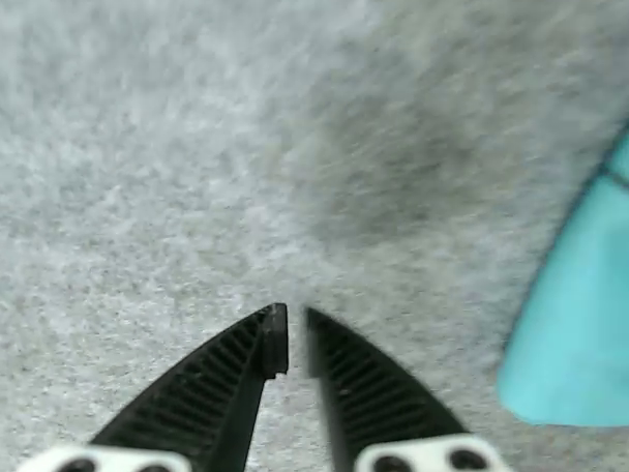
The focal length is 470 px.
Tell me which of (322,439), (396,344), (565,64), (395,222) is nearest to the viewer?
(565,64)

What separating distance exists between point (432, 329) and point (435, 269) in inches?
1.07

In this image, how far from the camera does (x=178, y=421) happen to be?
84 mm

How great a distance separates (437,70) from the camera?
0.112 meters

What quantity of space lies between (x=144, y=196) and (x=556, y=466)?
0.726 ft

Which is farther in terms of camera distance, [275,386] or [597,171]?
[275,386]

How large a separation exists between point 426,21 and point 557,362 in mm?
110

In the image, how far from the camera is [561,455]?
0.721 ft

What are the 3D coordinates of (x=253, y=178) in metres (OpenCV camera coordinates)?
(-0.016, -0.016, 0.126)

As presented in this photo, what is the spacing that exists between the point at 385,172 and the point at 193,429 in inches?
3.10

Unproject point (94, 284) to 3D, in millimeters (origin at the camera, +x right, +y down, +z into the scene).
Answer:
(-68, 15, 145)

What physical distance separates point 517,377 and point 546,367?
0.040 ft

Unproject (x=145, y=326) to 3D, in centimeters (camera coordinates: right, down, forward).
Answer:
(-5.6, 3.0, 15.6)

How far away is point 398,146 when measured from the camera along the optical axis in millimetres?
123

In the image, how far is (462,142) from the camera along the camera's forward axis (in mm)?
124

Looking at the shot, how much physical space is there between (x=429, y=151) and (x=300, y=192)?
0.118 feet

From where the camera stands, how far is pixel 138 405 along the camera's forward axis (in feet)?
0.286

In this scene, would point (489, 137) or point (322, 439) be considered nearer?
point (489, 137)

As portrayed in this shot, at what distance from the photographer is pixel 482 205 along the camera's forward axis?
0.445 ft

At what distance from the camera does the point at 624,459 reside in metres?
0.225

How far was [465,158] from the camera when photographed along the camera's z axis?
0.127 meters

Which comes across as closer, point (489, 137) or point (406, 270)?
point (489, 137)

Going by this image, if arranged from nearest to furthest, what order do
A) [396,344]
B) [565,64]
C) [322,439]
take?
[565,64] < [396,344] < [322,439]
